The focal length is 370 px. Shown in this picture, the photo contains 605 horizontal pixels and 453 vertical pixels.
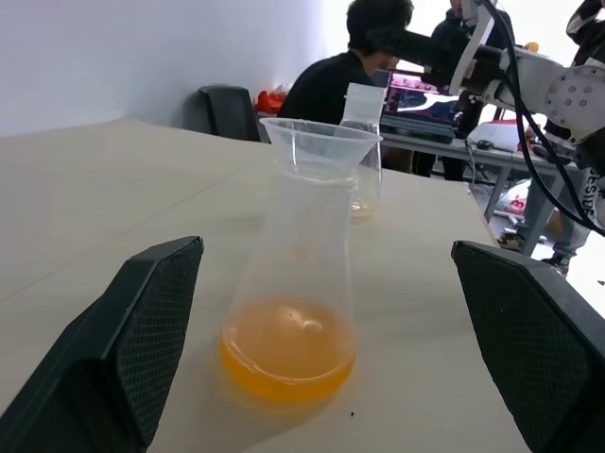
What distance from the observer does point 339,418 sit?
0.720 ft

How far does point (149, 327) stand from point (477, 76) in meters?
0.380

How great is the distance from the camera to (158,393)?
7.1 centimetres

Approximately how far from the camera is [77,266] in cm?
32.5

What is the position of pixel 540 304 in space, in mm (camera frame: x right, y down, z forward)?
(43, 14, 67)

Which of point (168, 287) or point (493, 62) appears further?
point (493, 62)

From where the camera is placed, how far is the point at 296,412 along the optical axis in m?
0.217

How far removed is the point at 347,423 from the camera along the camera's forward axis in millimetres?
218

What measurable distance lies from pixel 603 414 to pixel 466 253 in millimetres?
45

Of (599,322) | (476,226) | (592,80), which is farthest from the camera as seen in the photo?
(476,226)

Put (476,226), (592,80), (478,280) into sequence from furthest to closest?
(476,226)
(592,80)
(478,280)

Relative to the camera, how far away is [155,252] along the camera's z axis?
0.079 meters

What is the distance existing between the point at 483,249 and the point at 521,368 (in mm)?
29

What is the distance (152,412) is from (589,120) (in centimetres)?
38.7

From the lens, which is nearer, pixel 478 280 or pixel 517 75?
pixel 478 280

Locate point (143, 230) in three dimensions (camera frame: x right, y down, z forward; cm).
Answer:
(-17.2, 0.3, 40.3)

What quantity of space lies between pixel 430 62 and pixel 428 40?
21 mm

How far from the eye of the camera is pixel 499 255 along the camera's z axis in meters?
0.083

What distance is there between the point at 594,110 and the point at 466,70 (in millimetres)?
111

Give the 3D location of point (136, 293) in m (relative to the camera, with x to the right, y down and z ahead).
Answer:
(-0.029, 0.012, 0.065)

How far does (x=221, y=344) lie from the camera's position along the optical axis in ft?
0.795

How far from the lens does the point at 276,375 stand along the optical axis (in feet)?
0.713

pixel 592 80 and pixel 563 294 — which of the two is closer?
pixel 563 294
